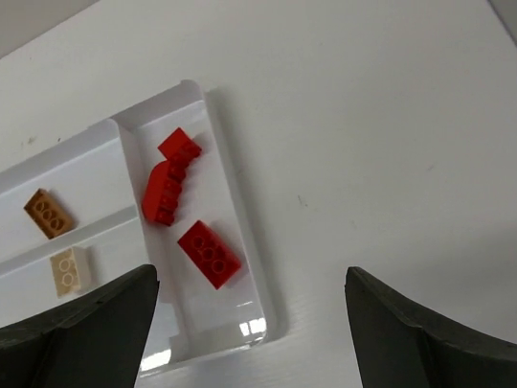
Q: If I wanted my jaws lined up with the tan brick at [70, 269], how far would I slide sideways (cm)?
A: left: 19.9
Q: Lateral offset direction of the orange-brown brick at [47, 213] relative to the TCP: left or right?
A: left
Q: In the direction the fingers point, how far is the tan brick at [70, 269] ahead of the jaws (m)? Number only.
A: 0.136
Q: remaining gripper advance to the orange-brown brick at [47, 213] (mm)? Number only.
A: 206
